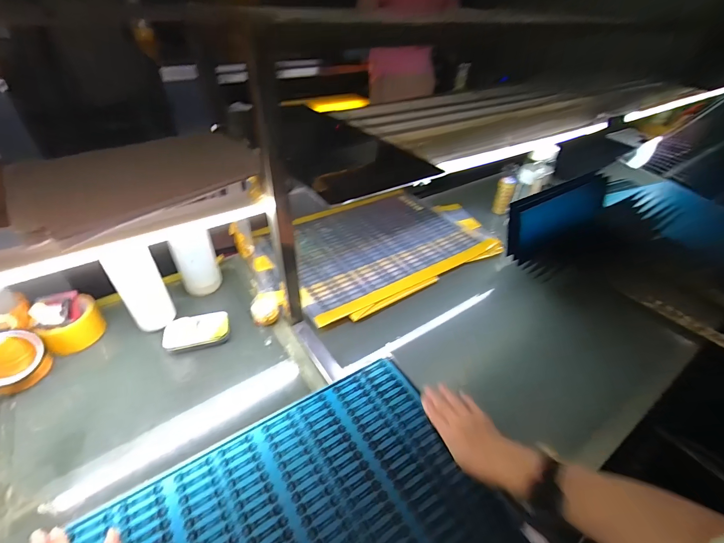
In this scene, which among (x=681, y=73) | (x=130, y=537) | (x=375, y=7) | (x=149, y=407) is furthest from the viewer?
(x=375, y=7)

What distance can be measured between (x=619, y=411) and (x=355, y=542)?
2.652 ft

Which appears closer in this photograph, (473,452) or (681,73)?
(473,452)

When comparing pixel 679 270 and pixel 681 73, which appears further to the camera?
pixel 681 73

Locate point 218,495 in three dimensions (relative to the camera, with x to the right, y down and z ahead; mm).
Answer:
(-194, 303, 467)

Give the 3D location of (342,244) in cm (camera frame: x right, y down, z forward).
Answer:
(-5.3, -7.2, 93.0)

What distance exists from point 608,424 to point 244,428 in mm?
925

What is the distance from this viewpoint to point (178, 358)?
64.8 cm

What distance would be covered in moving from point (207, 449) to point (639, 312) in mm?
1128

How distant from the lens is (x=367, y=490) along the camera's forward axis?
0.481 metres

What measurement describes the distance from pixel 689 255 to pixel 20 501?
49.65 inches

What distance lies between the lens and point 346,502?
0.470m

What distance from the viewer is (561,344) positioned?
92.7 cm

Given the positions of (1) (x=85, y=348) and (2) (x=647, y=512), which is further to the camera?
(1) (x=85, y=348)

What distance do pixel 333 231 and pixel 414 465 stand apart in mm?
628

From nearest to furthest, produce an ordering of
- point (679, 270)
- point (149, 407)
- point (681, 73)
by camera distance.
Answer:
point (149, 407) < point (679, 270) < point (681, 73)

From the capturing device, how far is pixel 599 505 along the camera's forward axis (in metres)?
0.407

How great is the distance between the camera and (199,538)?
1.414ft

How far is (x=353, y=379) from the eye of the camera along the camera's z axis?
617 mm

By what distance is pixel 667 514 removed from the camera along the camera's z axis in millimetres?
360

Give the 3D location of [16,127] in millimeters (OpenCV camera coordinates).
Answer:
(-1071, -448, 1073)

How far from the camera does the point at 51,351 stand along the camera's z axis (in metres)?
0.602

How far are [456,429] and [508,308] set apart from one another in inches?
21.74
